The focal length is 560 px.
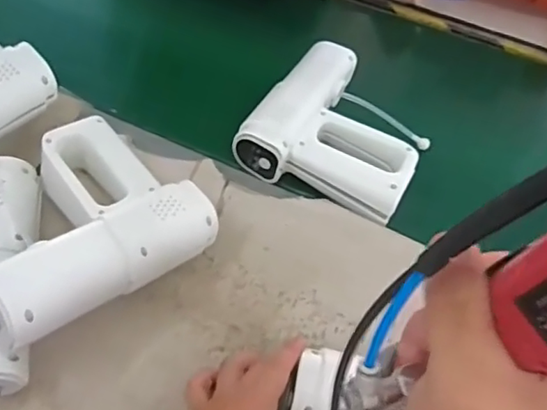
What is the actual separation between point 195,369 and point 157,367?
3.3 cm

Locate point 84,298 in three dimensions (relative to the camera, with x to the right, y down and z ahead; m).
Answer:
(-0.147, 0.072, 0.415)

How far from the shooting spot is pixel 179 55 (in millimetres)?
1000

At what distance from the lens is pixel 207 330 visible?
50.5 centimetres

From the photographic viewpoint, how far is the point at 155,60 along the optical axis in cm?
99.8

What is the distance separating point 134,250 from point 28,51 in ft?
0.825

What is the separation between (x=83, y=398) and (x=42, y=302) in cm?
10.4

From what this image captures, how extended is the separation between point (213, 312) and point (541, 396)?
34.8 centimetres

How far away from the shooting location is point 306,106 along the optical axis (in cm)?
62.9

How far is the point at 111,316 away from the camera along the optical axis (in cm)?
48.5

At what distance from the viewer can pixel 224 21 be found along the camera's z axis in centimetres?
98.3

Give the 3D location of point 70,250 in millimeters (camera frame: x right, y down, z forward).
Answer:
(-158, 35, 413)

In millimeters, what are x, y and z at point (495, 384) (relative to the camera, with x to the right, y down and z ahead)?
(72, 59, 202)

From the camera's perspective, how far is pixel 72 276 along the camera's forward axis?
404 mm

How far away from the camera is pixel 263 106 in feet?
2.052

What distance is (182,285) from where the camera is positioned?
0.518 m

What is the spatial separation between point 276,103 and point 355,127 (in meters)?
0.092
